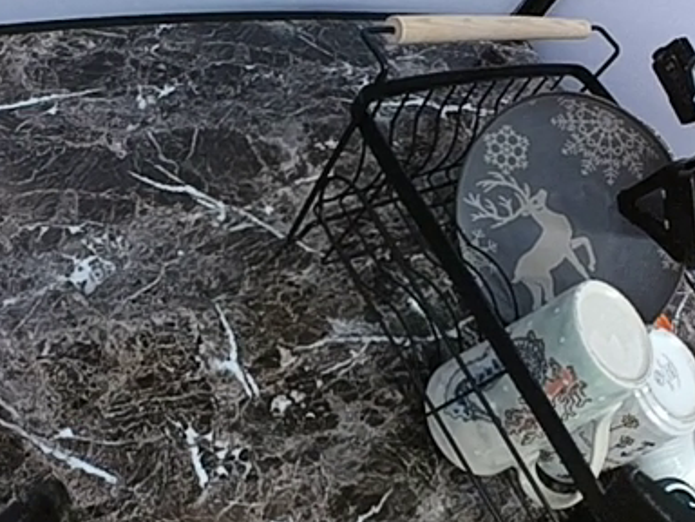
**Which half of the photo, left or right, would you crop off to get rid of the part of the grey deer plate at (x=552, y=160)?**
Right.

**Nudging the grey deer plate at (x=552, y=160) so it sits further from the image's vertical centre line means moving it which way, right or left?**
Right.

